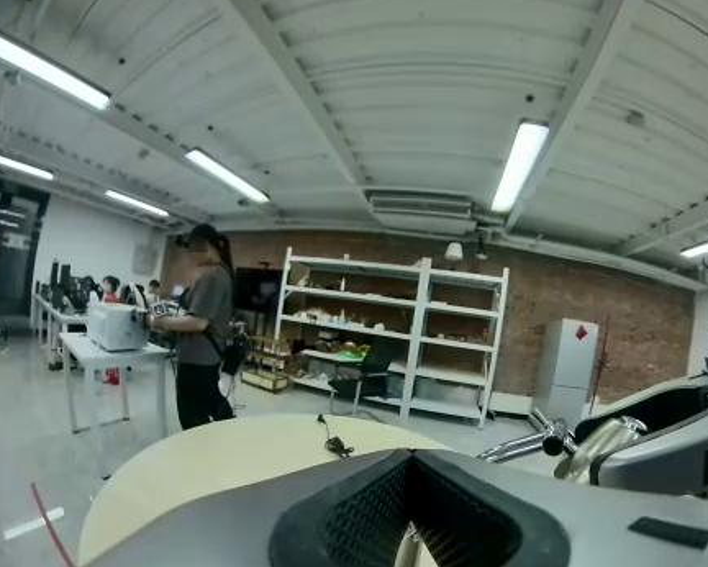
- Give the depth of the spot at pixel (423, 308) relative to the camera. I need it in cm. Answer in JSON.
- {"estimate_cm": 281}
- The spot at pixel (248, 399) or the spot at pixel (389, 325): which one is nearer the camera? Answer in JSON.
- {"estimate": "spot at pixel (248, 399)"}
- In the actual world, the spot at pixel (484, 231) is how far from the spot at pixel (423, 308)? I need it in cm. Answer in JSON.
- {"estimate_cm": 139}
